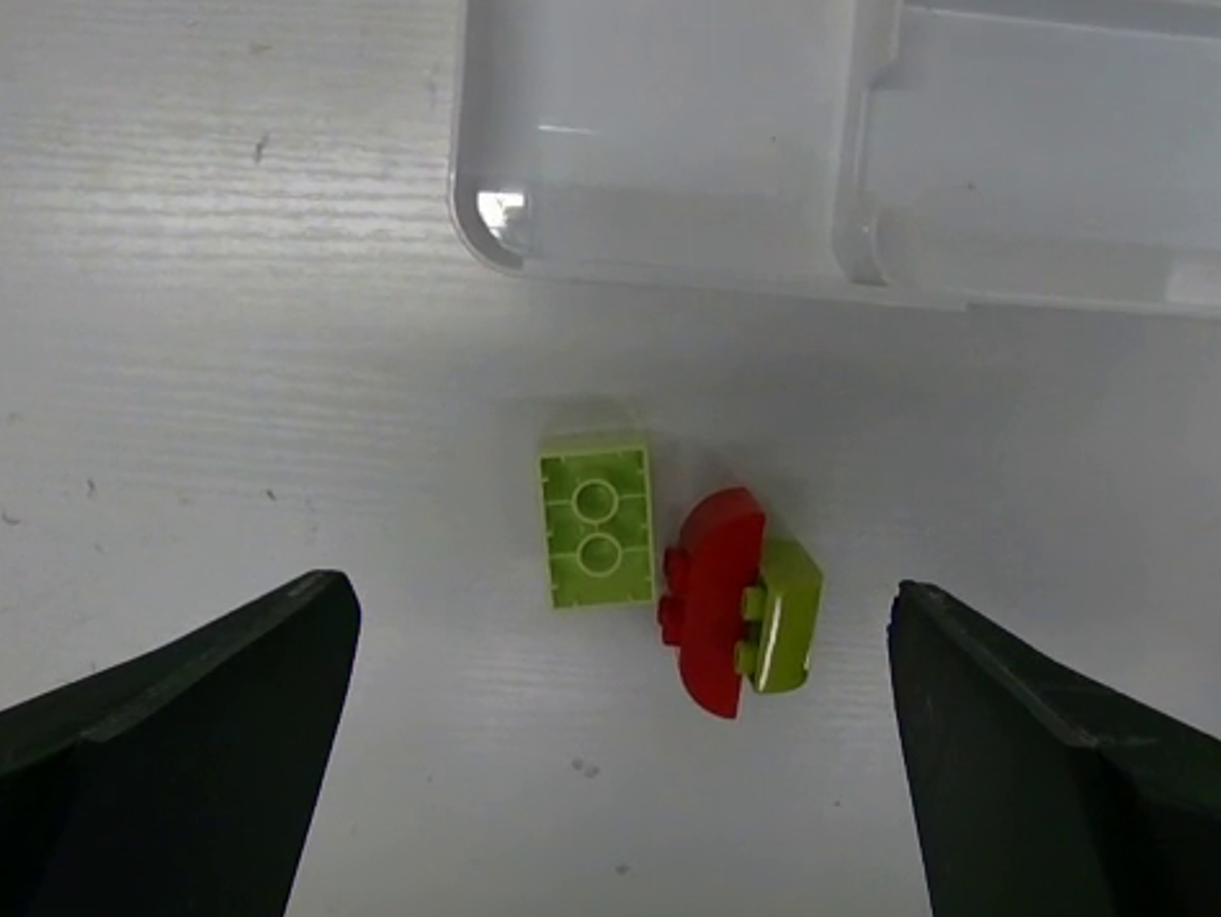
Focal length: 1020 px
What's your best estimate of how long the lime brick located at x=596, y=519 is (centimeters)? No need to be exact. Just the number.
5

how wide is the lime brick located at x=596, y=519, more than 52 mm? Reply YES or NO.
NO

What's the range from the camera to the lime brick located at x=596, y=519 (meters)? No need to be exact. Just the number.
0.29

